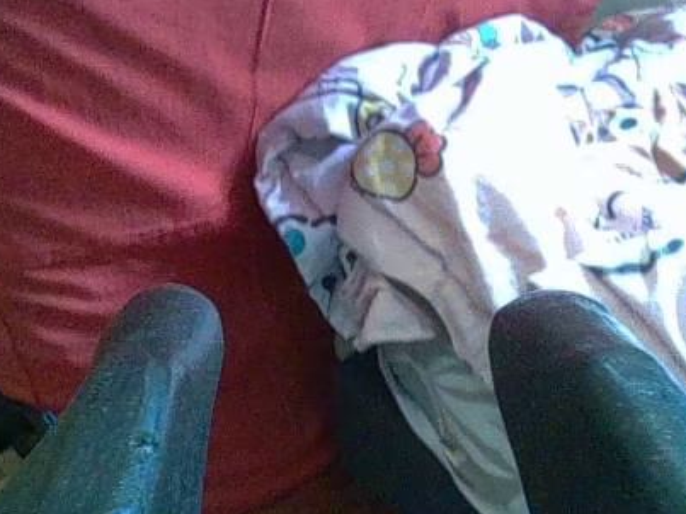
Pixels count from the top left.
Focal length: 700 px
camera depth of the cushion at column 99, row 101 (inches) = 20.0
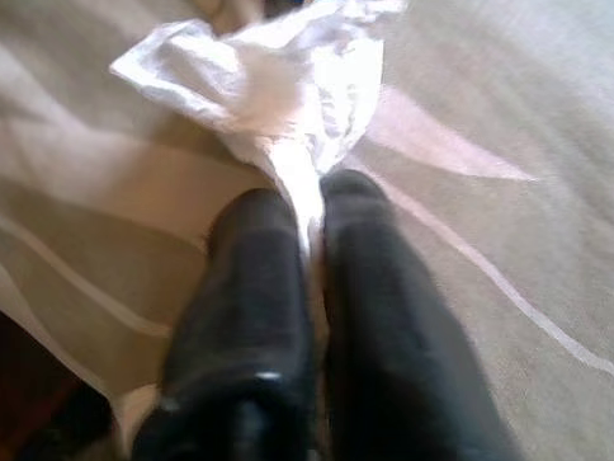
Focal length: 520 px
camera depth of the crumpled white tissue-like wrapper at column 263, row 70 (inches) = 3.8
